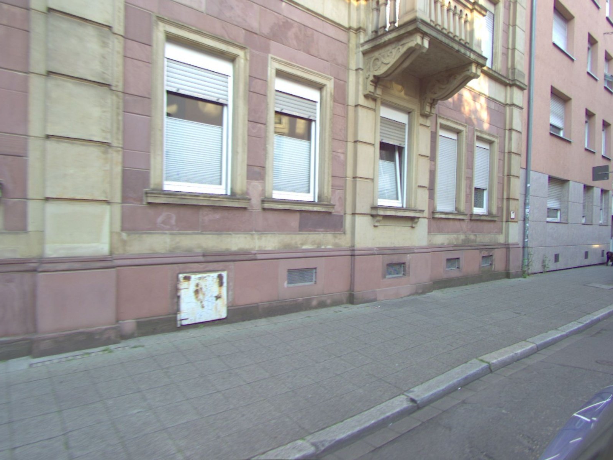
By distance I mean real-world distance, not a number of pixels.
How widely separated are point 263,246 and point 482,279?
20.6 feet

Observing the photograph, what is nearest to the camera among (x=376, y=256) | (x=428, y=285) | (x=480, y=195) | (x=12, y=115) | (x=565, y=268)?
(x=12, y=115)

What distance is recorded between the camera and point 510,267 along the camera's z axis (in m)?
10.6

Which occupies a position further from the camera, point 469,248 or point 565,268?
point 565,268

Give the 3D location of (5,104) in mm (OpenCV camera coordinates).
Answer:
(-2921, -1171, 3494)

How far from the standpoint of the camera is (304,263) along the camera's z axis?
233 inches

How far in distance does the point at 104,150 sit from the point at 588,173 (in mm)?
16627

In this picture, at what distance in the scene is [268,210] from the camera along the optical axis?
558cm

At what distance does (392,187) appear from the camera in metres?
7.73

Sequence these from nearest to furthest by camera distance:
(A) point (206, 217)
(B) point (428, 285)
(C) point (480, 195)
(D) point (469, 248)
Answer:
(A) point (206, 217) → (B) point (428, 285) → (D) point (469, 248) → (C) point (480, 195)

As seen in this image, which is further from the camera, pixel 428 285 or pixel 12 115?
pixel 428 285

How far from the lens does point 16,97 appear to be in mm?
3554

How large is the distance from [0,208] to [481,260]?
9.55 m

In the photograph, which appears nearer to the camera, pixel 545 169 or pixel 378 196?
pixel 378 196

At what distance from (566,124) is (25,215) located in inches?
630

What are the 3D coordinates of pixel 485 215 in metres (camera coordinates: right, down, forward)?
(4.47, -0.35, 9.84)

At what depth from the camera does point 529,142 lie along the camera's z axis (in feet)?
37.0

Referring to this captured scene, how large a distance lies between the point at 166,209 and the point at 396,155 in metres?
5.11

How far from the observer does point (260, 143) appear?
5.48 m

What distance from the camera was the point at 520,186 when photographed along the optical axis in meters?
10.9

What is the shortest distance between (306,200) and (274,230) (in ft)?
2.42

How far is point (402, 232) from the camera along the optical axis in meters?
7.46

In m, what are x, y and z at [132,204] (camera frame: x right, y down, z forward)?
(-2.02, -0.28, 4.30)
